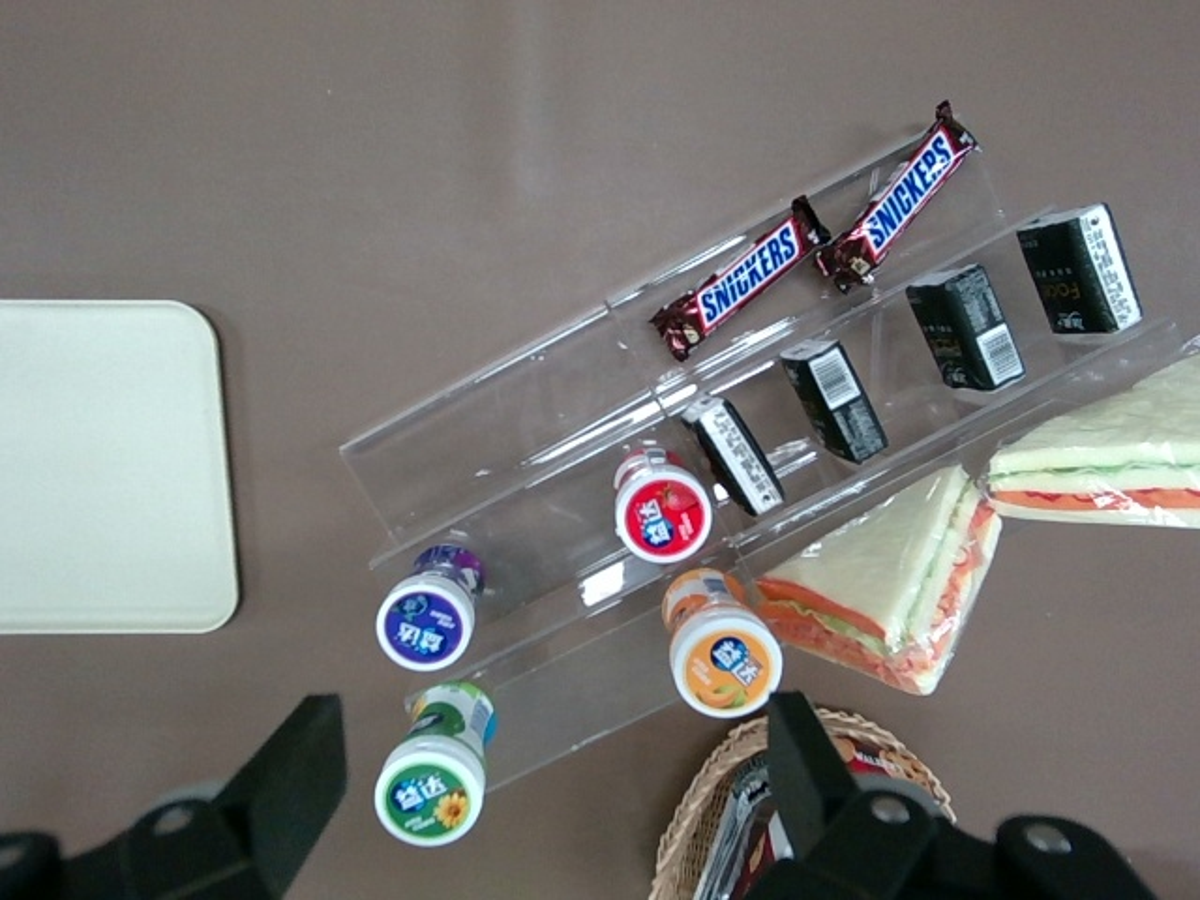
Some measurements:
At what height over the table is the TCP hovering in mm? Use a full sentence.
The fingertips are 419mm off the table.
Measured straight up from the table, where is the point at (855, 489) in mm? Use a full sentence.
Measured up from the table, the point at (855, 489) is at 143mm.
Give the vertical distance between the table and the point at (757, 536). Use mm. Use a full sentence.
Measured up from the table, the point at (757, 536) is at 142mm.
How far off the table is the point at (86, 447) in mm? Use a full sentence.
The point at (86, 447) is 0mm above the table.
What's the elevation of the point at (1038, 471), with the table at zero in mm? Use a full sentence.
Relative to the table, the height of the point at (1038, 471) is 174mm.
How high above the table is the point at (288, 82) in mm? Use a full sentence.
Measured up from the table, the point at (288, 82) is at 0mm.
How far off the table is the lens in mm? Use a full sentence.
The lens's height over the table is 563mm.
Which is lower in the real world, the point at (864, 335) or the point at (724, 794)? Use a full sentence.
Of the point at (864, 335) and the point at (724, 794), the point at (864, 335) is lower.
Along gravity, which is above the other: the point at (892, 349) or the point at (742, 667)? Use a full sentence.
Of the point at (892, 349) and the point at (742, 667), the point at (742, 667) is higher.
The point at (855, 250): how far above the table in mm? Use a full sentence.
The point at (855, 250) is 43mm above the table.
